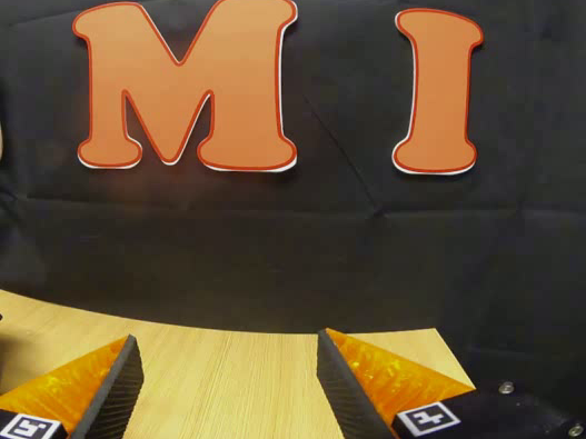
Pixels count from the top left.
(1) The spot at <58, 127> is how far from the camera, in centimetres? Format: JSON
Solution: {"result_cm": 50.2}
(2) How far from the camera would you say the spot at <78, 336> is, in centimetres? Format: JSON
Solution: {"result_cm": 57.4}
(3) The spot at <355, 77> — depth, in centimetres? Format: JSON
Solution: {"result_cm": 48.8}
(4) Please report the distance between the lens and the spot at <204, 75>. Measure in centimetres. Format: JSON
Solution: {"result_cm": 47.4}
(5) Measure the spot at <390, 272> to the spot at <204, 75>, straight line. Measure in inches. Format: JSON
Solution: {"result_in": 19.4}
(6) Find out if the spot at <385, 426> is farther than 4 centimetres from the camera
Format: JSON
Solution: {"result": true}
